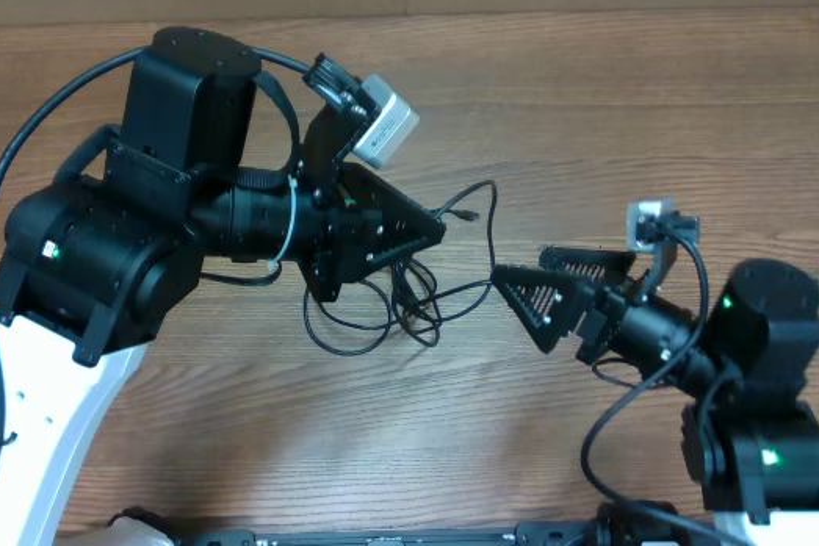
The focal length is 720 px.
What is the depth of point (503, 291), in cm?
58.9
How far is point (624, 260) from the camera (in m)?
0.626
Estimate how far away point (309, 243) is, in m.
0.434
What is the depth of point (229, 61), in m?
0.366
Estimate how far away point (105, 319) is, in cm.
33.4
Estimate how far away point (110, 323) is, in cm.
33.3
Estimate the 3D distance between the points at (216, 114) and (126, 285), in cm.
10.1
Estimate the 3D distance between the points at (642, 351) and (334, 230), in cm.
28.7
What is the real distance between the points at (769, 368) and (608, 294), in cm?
11.6
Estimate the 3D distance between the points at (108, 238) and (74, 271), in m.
0.022
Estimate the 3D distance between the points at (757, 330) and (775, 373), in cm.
3.4
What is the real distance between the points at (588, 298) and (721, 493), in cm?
15.8
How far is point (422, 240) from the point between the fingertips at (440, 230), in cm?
1.9
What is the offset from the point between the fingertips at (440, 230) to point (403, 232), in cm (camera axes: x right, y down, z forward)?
-2.6, 0.1, -0.2
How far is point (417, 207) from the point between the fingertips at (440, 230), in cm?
3.1
